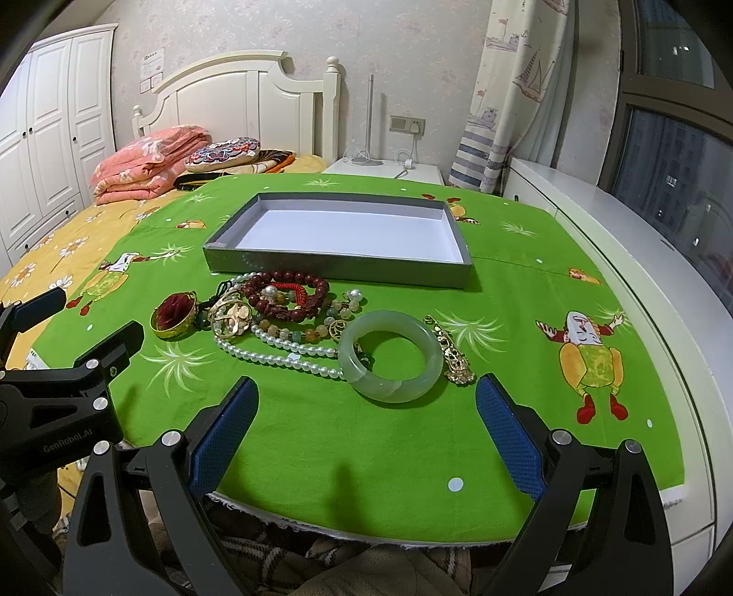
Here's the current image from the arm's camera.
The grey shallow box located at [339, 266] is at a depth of 11 in.
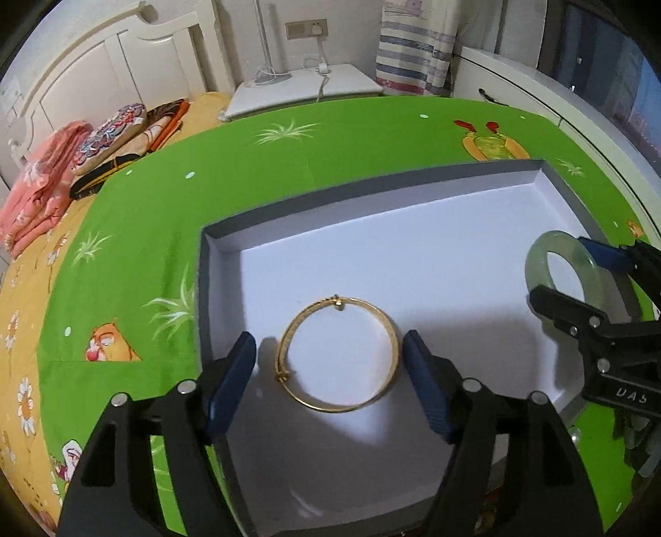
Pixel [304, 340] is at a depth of 5 in.
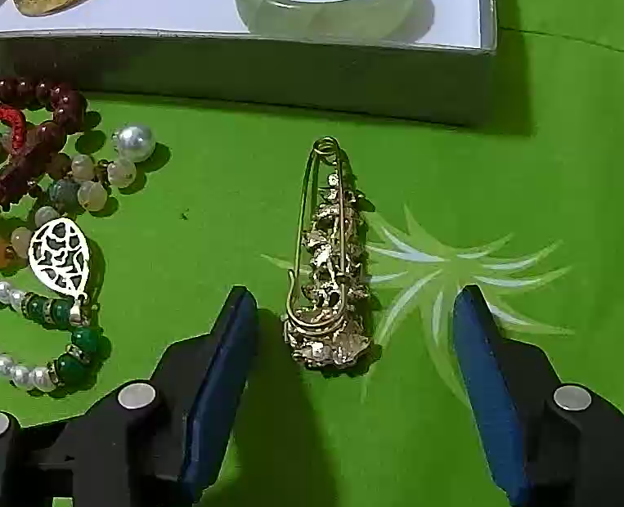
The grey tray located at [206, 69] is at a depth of 6 in.
